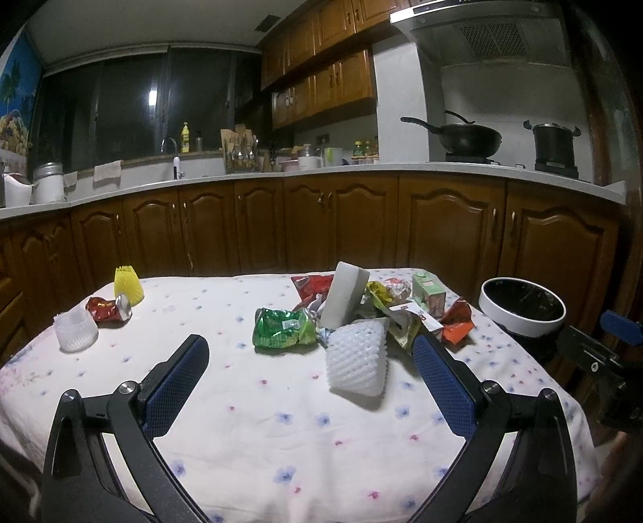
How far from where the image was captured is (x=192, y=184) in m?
1.29

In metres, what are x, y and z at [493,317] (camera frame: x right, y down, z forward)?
(0.317, 0.093, 0.343)

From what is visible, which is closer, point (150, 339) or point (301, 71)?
point (150, 339)

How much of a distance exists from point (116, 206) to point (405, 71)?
177.6 cm

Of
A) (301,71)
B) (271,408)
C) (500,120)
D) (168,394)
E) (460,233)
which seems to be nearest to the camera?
(168,394)

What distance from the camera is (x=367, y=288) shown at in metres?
0.32

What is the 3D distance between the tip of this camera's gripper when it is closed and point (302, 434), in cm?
13.3

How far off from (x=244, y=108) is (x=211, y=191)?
1.18 meters

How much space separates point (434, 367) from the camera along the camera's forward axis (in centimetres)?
8.7

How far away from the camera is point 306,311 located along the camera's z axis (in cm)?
33.7

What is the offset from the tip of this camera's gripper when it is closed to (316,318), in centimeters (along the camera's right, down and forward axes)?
(0.6, 3.8, 19.7)

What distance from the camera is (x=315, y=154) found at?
5.561 feet

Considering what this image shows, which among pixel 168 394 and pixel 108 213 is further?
pixel 108 213

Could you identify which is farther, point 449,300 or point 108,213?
point 108,213

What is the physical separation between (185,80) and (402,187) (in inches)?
82.53

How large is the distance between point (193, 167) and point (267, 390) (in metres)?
1.90

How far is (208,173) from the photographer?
175.2 cm

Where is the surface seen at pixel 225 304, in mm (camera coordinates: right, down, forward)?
(-163, 75, 445)

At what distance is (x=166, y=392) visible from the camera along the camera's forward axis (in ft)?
0.22

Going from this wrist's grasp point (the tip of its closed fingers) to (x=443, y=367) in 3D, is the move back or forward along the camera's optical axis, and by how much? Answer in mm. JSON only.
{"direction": "back", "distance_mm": 51}

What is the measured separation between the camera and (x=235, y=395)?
234 mm

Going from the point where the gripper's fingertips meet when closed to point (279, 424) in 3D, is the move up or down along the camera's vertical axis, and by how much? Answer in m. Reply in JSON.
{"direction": "down", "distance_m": 0.116}

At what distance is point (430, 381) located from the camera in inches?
3.47

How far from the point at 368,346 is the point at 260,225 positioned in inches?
57.91

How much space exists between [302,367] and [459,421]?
9.56 inches

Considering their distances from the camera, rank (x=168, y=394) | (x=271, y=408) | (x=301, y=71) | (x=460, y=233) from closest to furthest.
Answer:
(x=168, y=394)
(x=271, y=408)
(x=460, y=233)
(x=301, y=71)

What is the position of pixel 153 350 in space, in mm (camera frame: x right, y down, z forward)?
(-233, 126, 296)
